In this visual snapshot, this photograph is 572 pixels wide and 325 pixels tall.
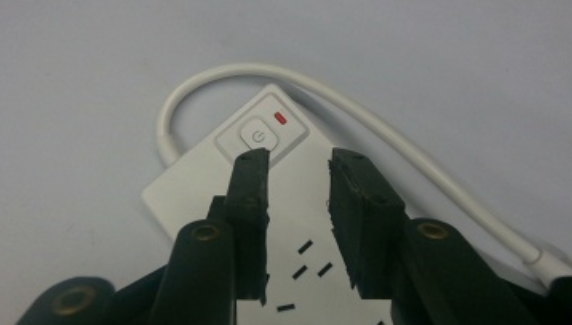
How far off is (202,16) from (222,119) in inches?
2.71

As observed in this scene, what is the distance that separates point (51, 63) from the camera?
20.5cm

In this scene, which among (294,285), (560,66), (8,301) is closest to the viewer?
(294,285)

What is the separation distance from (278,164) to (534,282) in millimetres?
135

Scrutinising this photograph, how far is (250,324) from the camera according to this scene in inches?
5.82

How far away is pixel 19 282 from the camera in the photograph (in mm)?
177

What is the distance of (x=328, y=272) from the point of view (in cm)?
15.1

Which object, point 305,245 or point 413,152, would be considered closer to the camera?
point 305,245

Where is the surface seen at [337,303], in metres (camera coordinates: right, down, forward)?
(0.022, 0.059, 0.149)

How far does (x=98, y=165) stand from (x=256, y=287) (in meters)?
0.150

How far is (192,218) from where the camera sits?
0.518 ft

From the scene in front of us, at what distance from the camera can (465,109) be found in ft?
0.632

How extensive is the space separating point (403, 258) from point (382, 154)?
0.120 metres

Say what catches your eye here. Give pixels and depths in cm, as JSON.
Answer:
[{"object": "lit red lamp", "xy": [280, 117], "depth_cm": 16.6}]

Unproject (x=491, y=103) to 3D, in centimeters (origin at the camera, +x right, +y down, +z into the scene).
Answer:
(11.2, -3.2, 19.3)

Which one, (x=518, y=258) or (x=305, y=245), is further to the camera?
(x=518, y=258)

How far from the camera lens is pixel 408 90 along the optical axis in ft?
0.643

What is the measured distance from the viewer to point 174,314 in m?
0.052
